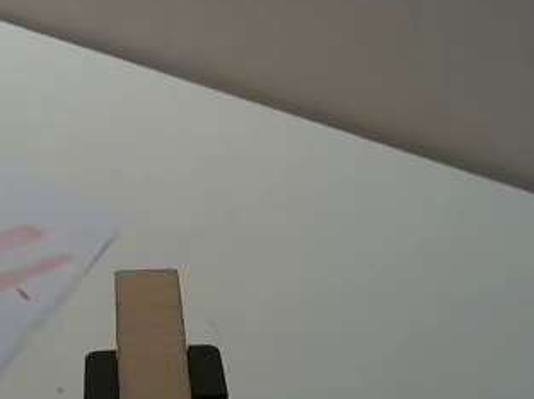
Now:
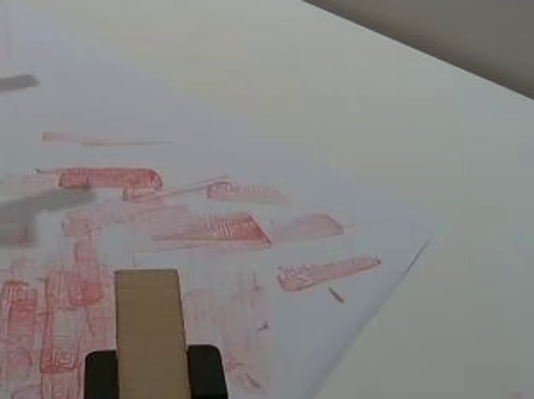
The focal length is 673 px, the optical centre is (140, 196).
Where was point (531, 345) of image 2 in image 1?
[191, 307]
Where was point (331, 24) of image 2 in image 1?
[61, 51]
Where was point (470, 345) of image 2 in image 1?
hidden
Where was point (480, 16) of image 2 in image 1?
[181, 28]
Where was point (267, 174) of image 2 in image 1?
out of view
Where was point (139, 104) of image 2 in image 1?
out of view
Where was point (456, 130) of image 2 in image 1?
[157, 132]
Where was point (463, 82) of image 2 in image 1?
[171, 88]
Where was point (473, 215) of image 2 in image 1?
[160, 204]
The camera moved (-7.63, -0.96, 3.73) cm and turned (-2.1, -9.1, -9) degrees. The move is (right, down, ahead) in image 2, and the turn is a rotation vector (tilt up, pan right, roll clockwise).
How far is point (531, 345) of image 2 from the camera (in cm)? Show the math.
In image 1: (191, 307)
Lens distortion: too large to triangulate
Depth ≈ 22.4 cm
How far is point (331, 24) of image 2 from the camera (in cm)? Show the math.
In image 1: (61, 51)
Lens distortion: small
With the camera's turn undone = (61, 51) rotated by (2.1, 9.1, 9) degrees = (193, 23)
Parallax in x = 193 - 331 = -138 px
Pixels from centre = 193 - 140 = 53 px
Depth = (focal length * move right - pixels from centre * move ahead) / parallax = (673 * (-7.63) - 53 * 3.73) / (-138) = (-5134.99 - 197.69) / (-138) = -5332.68 / (-138) = 38.6 cm
